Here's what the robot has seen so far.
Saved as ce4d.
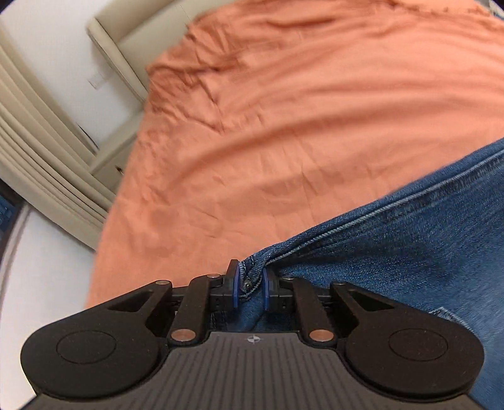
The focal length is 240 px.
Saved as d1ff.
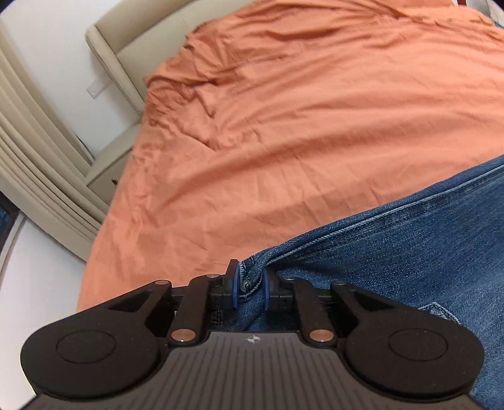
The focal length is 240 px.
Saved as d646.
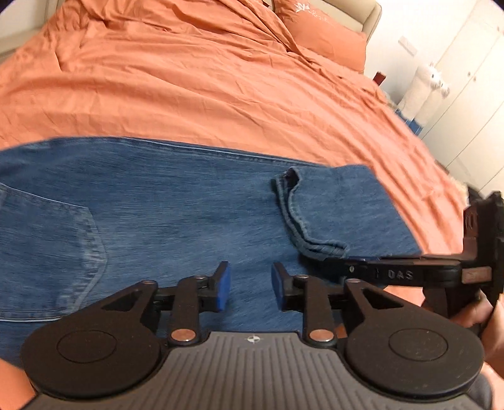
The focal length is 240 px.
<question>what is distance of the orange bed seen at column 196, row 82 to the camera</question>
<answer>390 millimetres</answer>
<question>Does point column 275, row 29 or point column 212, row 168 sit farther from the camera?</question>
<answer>Point column 275, row 29</answer>
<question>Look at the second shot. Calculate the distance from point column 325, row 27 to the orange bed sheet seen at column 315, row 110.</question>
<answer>474 millimetres</answer>
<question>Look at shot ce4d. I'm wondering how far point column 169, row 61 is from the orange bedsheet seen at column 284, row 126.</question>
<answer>694 millimetres</answer>
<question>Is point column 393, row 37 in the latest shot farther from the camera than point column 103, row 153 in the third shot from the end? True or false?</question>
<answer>True</answer>
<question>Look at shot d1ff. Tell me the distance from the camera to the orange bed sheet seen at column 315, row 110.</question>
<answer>332 millimetres</answer>
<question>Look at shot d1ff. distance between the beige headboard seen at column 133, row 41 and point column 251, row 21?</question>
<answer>610 millimetres</answer>
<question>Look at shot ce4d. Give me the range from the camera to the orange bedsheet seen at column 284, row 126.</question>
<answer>306 millimetres</answer>
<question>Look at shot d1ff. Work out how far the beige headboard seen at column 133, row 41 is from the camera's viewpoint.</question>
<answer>771 millimetres</answer>
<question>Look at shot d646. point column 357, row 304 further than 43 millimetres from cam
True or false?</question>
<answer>True</answer>
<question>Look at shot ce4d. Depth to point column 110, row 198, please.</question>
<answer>1088 millimetres</answer>
